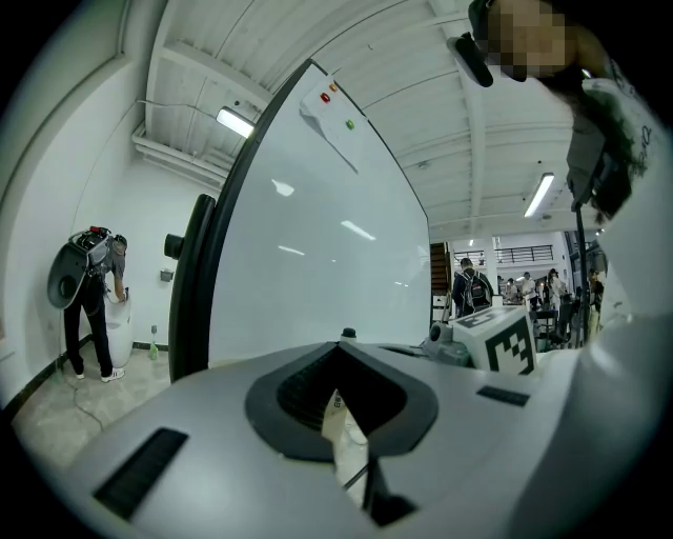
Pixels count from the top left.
Q1. How far does the spot at [463, 352] lie from the point of view of this shot in centimetres?
A1. About 10.6 cm from the camera.

Q2. Estimate depth: the spot at [333, 293]. Give it in centimetres.
A2. Close to 27.7 cm.

Q3. Tell me the distance from the viewpoint to the spot at [266, 138]. Give it in centimetres.
A3. 18.3 cm or so.

Q4. ok so the spot at [338, 182] and the spot at [420, 193], which one is further away from the camera in this shot
A4. I think the spot at [420, 193].

